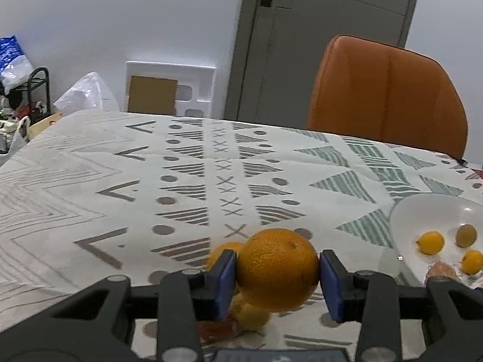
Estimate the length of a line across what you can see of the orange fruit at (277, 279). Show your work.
Real size ≈ 3.4 cm
Opposite edges: (277, 228), (277, 312)
Size in pixels = 312 - 228 = 84 px
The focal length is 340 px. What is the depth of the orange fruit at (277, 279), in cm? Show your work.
Depth = focal length * real size / size in pixels = 340 * 3.4 / 84 = 13.8 cm
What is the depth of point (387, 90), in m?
0.820
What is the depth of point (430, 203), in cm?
34.9
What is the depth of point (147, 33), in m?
1.461
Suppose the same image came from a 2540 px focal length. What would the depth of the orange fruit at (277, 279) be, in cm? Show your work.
Depth = focal length * real size / size in pixels = 2540 * 3.4 / 84 = 102.8 cm
